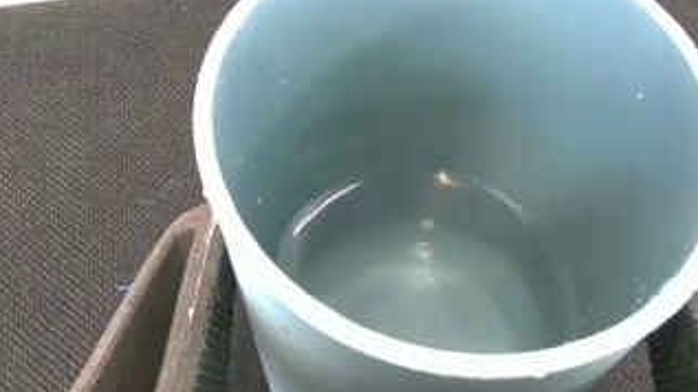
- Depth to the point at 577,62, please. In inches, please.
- 4.1 inches
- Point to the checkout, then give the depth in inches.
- not in frame
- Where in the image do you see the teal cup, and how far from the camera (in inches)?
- 459,203, 5.3 inches
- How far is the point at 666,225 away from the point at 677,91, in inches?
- 0.7 inches
